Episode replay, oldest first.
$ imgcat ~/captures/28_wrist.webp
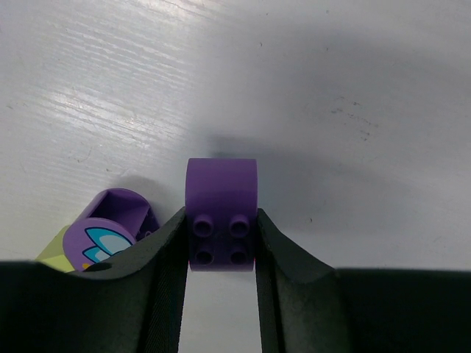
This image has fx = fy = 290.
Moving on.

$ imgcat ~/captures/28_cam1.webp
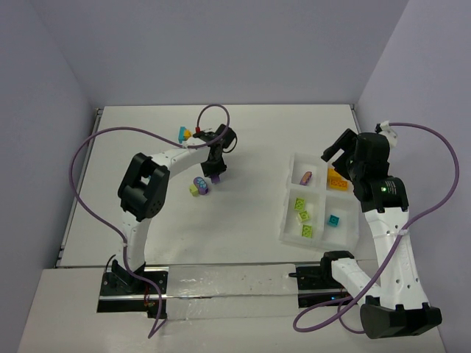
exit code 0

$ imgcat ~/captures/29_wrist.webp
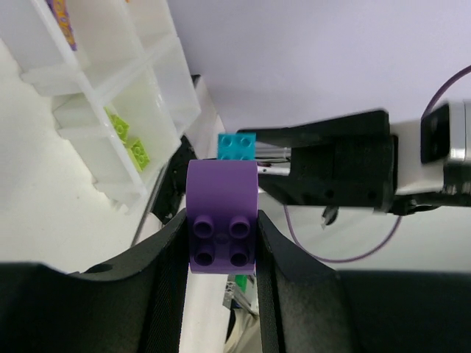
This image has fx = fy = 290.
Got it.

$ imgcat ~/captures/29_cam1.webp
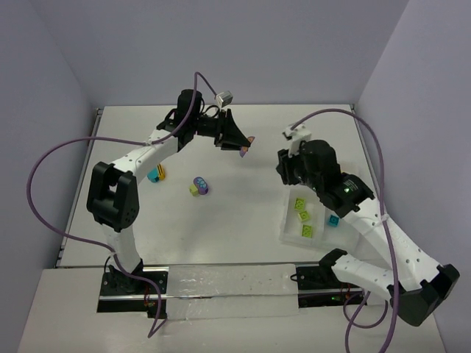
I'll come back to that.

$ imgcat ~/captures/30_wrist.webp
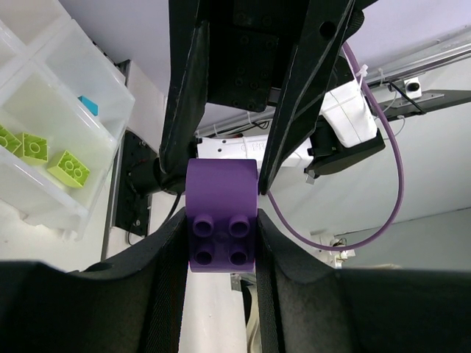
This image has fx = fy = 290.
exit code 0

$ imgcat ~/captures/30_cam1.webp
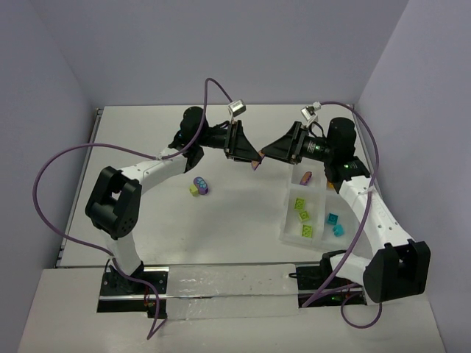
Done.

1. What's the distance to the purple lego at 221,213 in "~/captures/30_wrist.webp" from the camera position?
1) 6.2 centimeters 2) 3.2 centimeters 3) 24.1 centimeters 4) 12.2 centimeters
4
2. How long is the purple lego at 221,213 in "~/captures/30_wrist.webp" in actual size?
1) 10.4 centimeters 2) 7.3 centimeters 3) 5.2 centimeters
3
